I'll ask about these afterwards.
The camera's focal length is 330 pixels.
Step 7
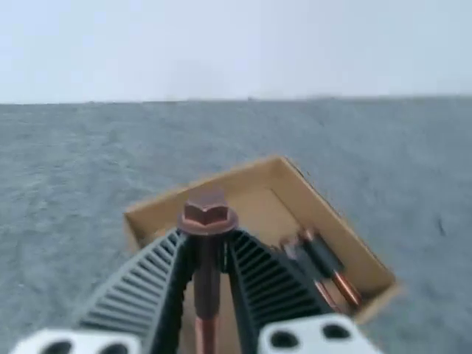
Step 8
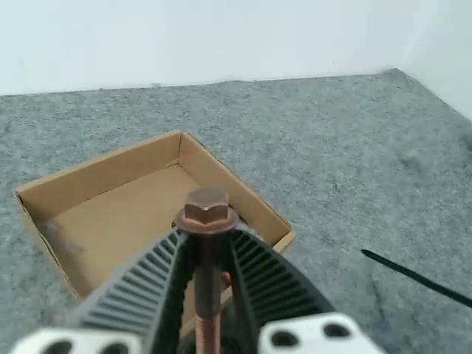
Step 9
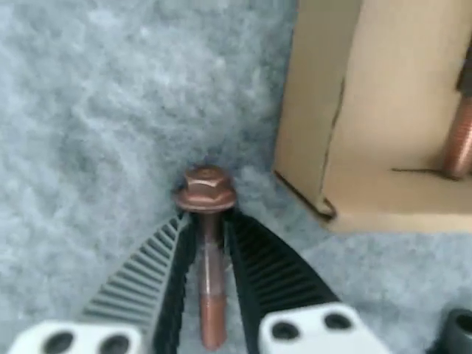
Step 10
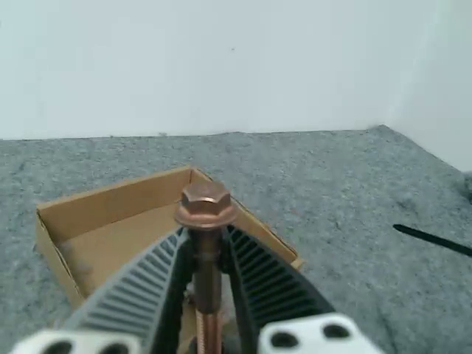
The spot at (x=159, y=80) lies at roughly 431 mm from the camera.
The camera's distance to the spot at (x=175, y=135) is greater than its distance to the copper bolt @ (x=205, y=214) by 343 mm.
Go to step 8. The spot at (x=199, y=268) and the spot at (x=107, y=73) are 357 mm apart.
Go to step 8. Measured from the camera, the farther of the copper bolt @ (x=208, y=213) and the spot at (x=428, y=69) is the spot at (x=428, y=69).
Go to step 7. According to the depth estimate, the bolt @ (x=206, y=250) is 113 mm from the camera.
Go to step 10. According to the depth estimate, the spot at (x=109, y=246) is 273 mm from the camera.
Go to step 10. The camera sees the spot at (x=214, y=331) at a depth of 137 mm.
